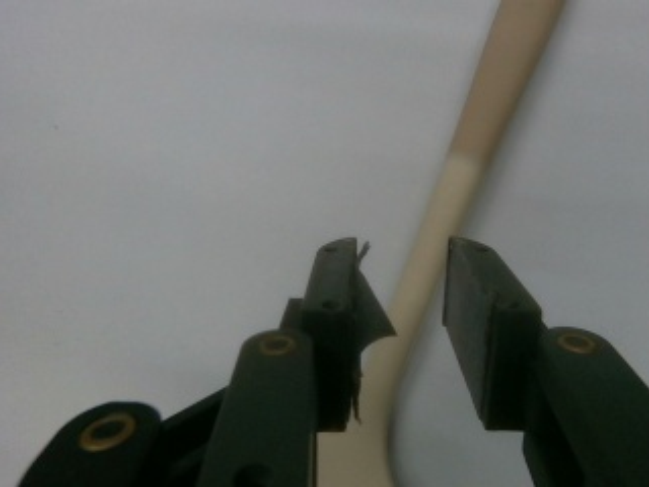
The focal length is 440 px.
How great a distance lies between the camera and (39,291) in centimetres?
20.3

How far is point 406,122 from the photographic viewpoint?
0.607 feet

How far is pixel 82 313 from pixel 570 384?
19.4cm

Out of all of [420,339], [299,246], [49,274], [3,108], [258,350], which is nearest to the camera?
[258,350]

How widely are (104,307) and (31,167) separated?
80mm

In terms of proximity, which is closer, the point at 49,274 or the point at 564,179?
the point at 564,179

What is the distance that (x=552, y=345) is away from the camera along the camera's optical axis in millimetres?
69

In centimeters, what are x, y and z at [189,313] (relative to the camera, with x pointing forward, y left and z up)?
(18.7, 5.5, -2.9)

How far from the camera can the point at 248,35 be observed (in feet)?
0.688

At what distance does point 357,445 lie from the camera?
16.0 cm

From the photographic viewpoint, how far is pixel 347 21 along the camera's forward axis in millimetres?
201

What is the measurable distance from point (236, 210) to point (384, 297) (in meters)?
0.073

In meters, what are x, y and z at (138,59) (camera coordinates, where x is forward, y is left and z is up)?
(0.219, 0.088, 0.088)

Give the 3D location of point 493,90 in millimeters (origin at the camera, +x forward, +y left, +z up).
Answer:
(170, -67, 61)

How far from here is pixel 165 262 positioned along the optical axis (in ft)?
0.636

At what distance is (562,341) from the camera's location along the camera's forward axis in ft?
0.230

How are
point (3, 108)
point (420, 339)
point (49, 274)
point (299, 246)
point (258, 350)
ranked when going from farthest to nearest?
point (3, 108), point (49, 274), point (299, 246), point (420, 339), point (258, 350)

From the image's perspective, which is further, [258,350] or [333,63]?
[333,63]

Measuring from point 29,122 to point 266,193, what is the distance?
126 millimetres

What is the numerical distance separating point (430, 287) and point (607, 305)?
2.54 inches

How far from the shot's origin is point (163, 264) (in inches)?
7.63

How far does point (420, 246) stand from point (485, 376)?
96mm

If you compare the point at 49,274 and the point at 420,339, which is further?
the point at 49,274
